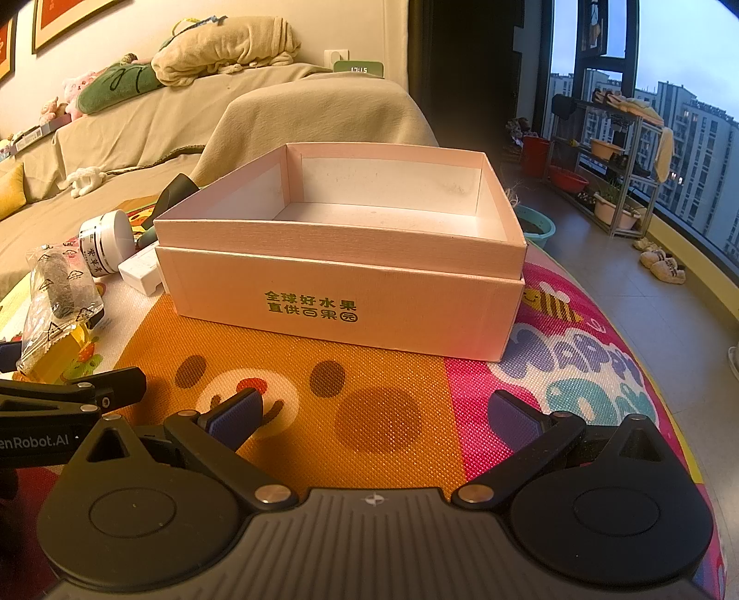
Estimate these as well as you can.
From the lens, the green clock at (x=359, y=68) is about 33.0 inches away.
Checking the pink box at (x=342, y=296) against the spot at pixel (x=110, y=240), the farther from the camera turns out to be the spot at pixel (x=110, y=240).
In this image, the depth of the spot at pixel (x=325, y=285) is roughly 6.3 inches.
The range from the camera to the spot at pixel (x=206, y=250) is 6.4 inches.
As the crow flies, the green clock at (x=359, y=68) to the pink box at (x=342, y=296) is 38.6 inches.
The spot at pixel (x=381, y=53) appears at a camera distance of 38.6 inches.
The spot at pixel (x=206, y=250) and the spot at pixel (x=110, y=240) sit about 5.6 inches from each other.
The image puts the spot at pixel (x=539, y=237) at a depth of 46.7 inches.
